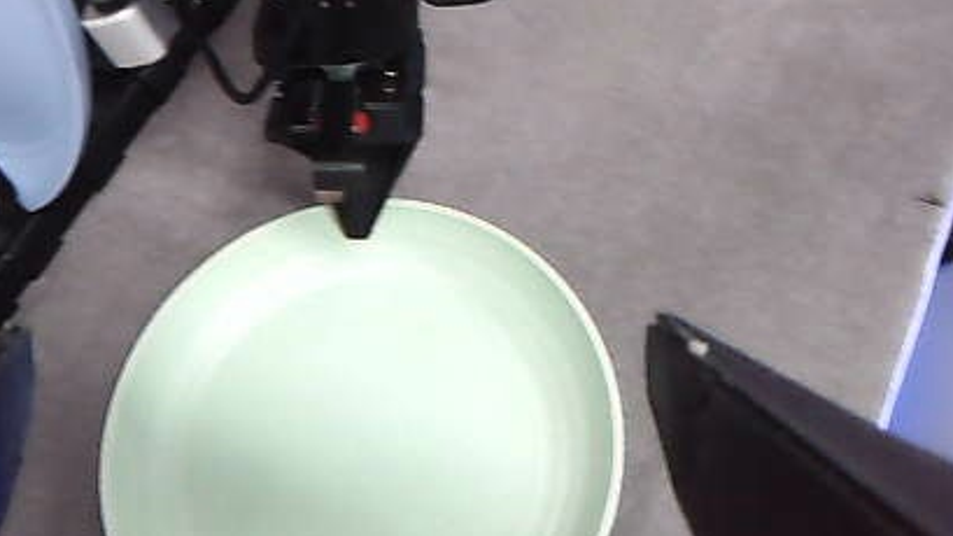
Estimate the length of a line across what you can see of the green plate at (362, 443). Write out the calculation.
Real size: about 19.4 cm
Opposite edges: (103, 449), (620, 449)
Apparent size = 620 - 103 = 517 px
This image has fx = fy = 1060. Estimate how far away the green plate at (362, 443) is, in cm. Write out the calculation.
Depth = focal length * real size / apparent size = 1060 * 19.4 / 517 = 39.8 cm
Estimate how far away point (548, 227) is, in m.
0.459
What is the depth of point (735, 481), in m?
0.108
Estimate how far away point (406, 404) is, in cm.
42.0
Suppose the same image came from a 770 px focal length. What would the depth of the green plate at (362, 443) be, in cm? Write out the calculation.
Depth = focal length * real size / apparent size = 770 * 19.4 / 517 = 28.9 cm
